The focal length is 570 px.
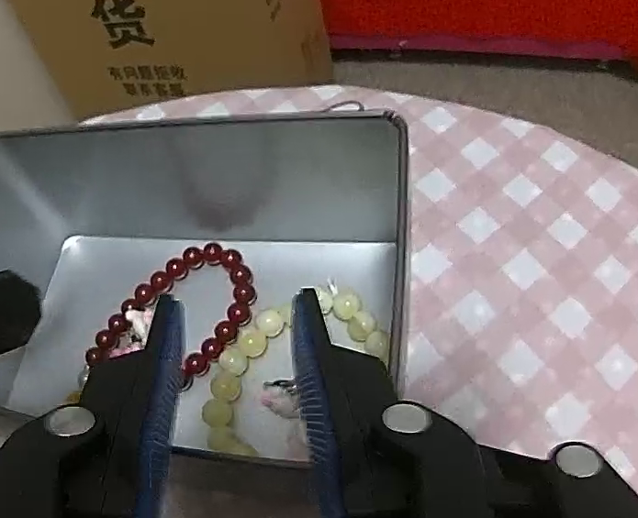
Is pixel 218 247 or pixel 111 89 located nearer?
pixel 218 247

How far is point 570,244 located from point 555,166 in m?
0.037

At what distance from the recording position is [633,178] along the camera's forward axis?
20.4cm

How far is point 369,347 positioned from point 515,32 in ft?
3.679

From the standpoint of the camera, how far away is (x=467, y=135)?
228 mm

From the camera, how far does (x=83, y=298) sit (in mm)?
213

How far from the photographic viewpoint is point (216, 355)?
7.50 inches

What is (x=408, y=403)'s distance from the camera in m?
0.085

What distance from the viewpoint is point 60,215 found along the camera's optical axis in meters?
0.214

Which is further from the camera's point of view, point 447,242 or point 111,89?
point 111,89

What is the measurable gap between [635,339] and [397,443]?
0.138 meters

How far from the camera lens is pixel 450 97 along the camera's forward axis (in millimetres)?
1200

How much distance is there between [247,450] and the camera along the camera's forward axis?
0.567 feet

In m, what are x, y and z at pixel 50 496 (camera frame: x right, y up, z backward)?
(-0.033, -0.032, -0.063)

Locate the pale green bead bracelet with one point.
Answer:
(241, 368)

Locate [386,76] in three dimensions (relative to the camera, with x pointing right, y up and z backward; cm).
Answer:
(16.3, 41.7, -126.5)

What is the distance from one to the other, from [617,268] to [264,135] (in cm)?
13.5

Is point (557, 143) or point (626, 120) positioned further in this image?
point (626, 120)
